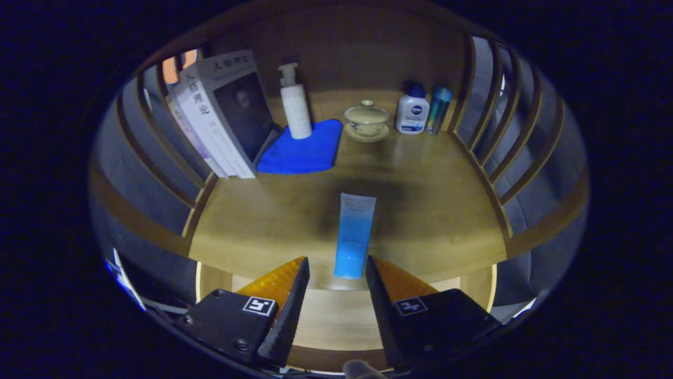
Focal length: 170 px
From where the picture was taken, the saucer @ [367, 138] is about 0.30 meters away.
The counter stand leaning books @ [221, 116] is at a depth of 0.17 meters.
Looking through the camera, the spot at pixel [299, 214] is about 0.23 meters away.
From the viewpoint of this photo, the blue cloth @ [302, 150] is 0.29 meters away.
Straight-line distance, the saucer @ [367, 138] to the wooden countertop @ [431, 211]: 0.18 meters.
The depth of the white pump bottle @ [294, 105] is 0.26 meters.
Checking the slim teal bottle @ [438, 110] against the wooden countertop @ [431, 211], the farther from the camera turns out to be the slim teal bottle.
